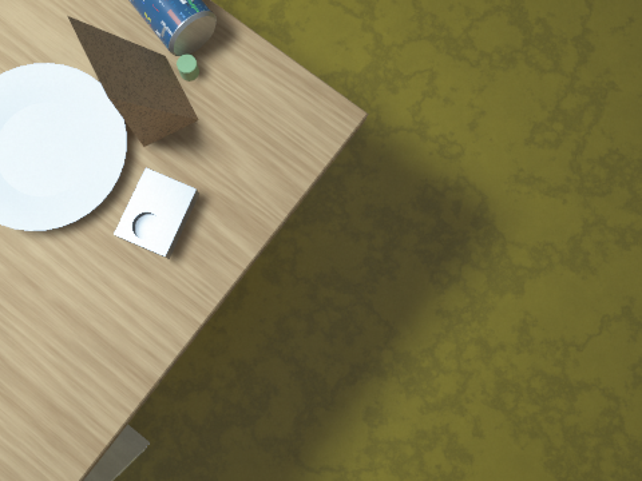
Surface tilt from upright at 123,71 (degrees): 27
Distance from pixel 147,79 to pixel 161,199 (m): 0.14
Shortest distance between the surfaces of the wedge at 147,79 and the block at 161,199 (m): 0.04
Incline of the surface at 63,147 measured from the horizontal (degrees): 0
